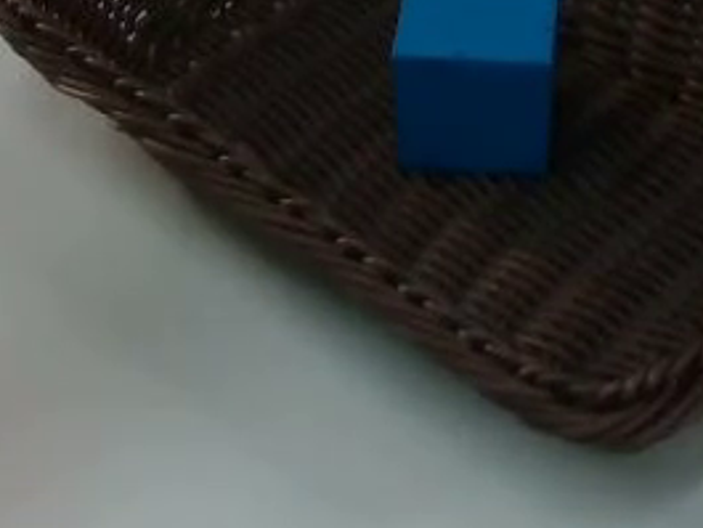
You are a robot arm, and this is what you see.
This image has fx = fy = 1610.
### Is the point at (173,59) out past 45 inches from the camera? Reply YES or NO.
NO

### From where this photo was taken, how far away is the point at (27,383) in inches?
19.9 inches

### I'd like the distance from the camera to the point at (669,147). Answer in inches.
21.2 inches

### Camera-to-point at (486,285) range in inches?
19.8 inches

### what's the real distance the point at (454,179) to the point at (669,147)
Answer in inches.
2.9 inches

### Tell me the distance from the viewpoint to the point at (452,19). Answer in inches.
20.1 inches

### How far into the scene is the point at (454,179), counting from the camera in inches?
21.1 inches

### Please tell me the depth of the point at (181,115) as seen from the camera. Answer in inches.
19.2 inches

